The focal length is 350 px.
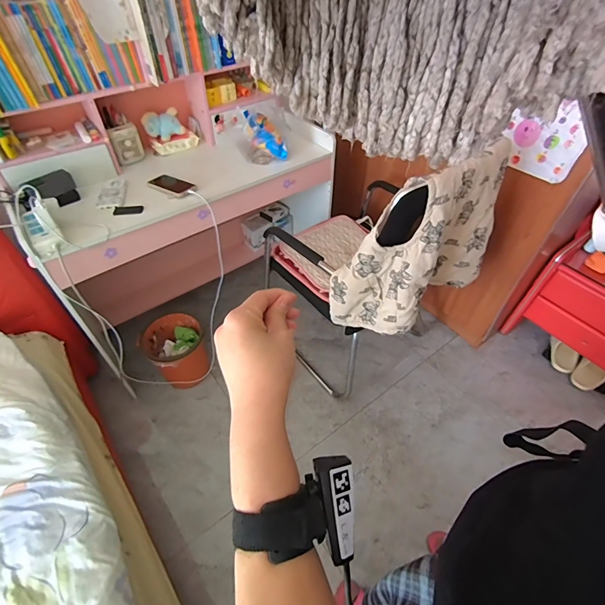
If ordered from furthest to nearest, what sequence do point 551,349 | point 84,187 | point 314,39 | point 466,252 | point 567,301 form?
point 551,349
point 567,301
point 84,187
point 466,252
point 314,39

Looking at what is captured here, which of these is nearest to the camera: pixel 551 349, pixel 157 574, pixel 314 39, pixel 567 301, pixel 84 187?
pixel 314 39

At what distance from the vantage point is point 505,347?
5.279 feet

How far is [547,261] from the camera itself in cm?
131.0

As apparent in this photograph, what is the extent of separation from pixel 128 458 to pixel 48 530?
65.5 cm

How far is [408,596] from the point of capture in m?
0.432

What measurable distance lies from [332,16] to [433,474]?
4.521 ft

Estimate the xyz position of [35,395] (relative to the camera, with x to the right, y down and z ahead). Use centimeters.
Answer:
(-70.4, 24.6, 91.2)

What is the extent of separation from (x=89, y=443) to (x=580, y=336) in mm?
1721

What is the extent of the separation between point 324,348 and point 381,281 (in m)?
0.746

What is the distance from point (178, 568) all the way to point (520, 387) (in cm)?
143.6

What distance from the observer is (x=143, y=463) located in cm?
139.3

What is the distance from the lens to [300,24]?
0.203 m

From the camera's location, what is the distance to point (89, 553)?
708 mm

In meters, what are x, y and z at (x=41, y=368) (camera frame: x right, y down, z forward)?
(-0.766, 0.194, 1.014)

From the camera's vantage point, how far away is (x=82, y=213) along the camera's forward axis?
101.9 cm

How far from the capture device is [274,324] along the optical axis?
0.314 metres

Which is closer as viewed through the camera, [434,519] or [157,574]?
[157,574]

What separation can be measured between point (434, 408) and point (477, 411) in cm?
17.4

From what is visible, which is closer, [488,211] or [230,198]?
[488,211]

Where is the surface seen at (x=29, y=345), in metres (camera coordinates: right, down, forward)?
(-0.854, 0.133, 1.082)

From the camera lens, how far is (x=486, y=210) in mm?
933

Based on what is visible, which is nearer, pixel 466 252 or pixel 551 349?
pixel 466 252
